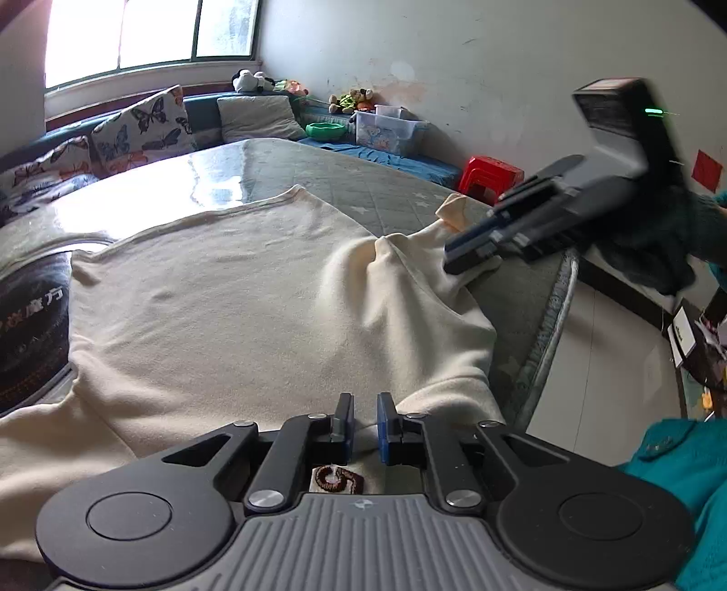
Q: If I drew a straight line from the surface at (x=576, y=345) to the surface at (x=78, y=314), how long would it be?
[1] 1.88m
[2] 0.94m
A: [1] 1.88m
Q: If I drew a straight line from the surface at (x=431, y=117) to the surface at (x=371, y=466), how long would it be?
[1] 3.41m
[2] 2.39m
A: [2] 2.39m
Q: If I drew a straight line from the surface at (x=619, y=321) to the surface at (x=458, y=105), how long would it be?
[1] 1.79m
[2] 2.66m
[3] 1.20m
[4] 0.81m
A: [1] 1.79m
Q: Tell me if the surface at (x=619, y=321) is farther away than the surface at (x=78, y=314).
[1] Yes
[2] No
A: [1] Yes
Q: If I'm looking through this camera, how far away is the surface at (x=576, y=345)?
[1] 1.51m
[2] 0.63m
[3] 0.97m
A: [1] 1.51m
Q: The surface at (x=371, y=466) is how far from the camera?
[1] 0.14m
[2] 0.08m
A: [1] 0.14m
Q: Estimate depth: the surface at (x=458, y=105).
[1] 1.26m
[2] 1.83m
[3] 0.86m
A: [2] 1.83m
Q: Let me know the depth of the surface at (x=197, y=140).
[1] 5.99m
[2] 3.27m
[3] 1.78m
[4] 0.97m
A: [3] 1.78m
